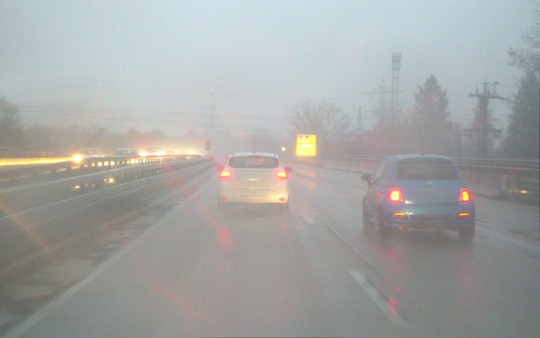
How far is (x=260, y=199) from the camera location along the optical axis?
21981 mm

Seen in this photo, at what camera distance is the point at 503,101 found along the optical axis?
15.4 m

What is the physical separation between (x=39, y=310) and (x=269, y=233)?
12.9 m

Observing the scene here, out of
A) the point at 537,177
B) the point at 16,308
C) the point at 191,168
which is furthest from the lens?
the point at 191,168

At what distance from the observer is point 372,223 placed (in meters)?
15.4

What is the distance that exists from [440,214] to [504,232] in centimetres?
104

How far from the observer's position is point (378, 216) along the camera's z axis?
15.4m

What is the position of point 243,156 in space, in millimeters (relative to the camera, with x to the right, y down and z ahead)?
(-577, -219, 22349)

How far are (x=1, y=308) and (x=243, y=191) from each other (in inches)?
510

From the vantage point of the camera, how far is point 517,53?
15147 millimetres

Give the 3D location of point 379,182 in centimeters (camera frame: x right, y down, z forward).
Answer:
(179, 28, 1551)

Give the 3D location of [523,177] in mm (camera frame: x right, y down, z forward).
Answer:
(4061, 193, 15331)

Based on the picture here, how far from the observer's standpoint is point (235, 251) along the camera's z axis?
22.1m

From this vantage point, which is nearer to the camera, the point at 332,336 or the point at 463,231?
the point at 332,336

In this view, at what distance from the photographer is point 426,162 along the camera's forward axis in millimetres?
15605

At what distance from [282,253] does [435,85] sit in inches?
304

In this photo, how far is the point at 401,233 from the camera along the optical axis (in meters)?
15.4

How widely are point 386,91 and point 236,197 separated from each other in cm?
745

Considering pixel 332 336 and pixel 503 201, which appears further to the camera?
pixel 503 201

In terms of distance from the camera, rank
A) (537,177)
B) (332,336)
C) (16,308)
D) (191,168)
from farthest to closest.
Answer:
1. (191,168)
2. (537,177)
3. (16,308)
4. (332,336)

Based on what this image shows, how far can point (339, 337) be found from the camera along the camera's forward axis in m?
8.00

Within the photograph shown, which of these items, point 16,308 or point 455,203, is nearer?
point 16,308

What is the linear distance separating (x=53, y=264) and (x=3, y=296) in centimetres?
259
